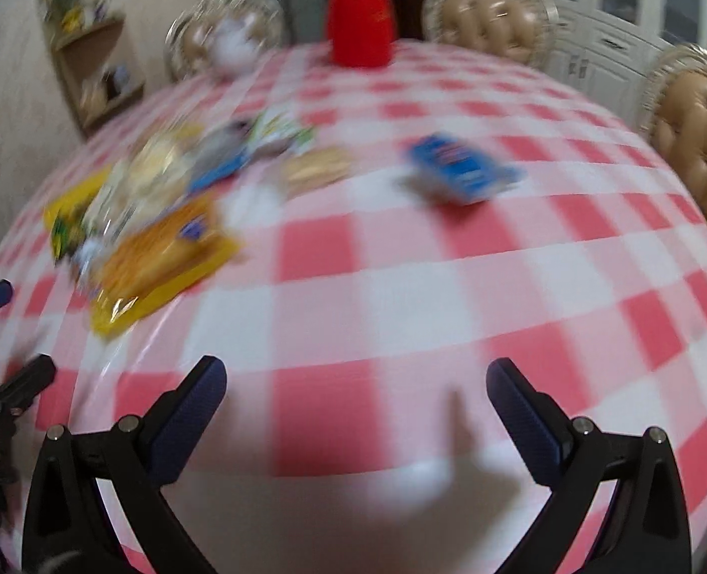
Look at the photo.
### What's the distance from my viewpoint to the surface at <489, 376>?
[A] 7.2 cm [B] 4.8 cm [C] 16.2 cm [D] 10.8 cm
[D] 10.8 cm

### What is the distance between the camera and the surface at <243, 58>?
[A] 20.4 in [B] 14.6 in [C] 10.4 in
[A] 20.4 in

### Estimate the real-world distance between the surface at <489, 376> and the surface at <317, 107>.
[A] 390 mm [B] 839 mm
[A] 390 mm

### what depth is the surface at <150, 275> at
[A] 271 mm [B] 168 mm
[B] 168 mm

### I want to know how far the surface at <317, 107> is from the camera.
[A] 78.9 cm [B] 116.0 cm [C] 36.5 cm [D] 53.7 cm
[C] 36.5 cm

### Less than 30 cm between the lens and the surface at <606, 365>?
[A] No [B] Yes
[B] Yes

